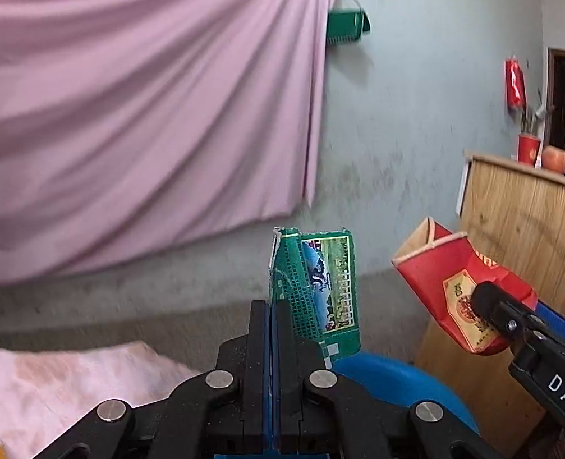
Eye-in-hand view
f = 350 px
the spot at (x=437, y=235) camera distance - 181 mm
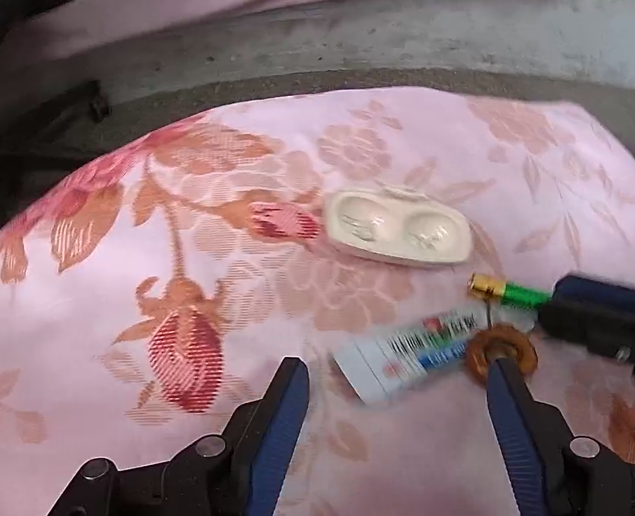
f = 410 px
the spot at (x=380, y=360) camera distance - 128 mm
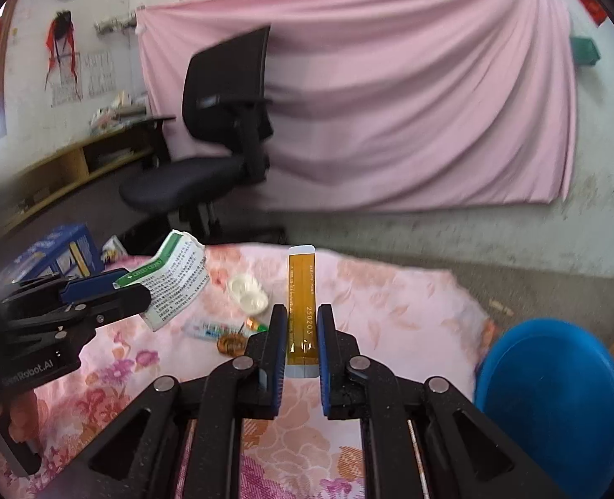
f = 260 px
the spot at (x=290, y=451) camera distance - 117 mm
